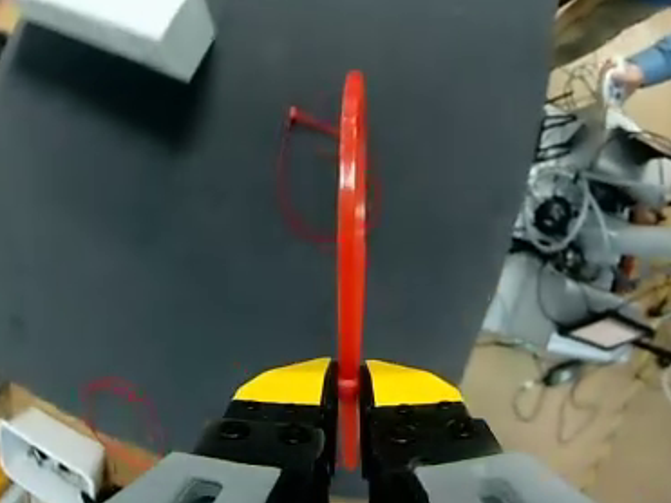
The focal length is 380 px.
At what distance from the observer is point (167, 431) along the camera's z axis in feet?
1.253

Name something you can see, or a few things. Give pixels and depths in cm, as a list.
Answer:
- black-topped table (129,239): 35.6 cm
- long white rectangular box (103,8): 22.7 cm

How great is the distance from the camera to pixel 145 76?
339 mm

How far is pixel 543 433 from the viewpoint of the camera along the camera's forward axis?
1378 mm

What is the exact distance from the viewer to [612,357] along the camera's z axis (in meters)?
0.985

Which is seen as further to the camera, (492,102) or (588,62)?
(588,62)

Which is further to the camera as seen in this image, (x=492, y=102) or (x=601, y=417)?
(x=601, y=417)

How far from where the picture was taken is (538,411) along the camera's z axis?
1.356m

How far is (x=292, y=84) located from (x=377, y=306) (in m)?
0.248

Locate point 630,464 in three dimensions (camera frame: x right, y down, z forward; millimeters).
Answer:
(1436, 1157, 1278)

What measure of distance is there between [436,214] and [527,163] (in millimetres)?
138

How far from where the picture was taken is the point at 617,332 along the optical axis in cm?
83.2

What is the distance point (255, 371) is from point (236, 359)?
25mm

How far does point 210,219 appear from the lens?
0.367 meters

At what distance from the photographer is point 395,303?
1.324ft

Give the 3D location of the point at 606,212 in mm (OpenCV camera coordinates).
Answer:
(916, -101, 1059)

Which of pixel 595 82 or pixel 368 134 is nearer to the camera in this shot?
pixel 368 134

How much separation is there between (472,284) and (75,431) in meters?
1.497
